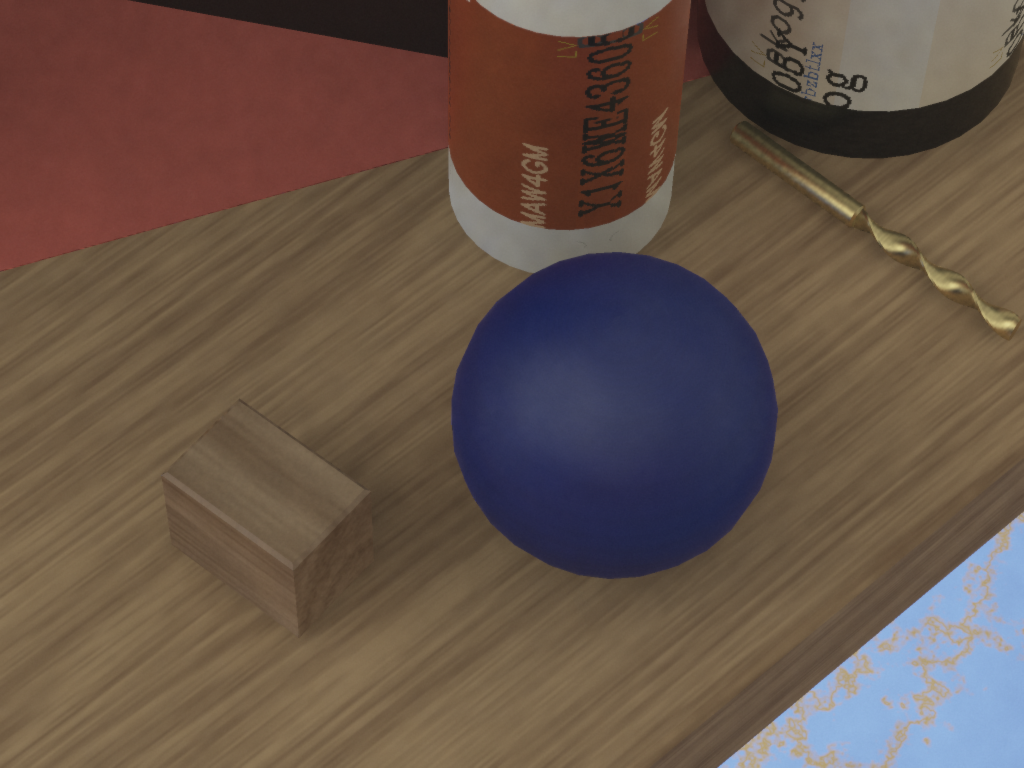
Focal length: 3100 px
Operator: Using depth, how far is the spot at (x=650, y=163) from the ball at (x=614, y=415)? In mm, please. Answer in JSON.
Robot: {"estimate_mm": 76}
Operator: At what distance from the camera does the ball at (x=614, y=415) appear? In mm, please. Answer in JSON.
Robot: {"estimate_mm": 511}
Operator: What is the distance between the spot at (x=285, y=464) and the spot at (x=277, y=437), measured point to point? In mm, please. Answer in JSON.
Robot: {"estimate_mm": 6}
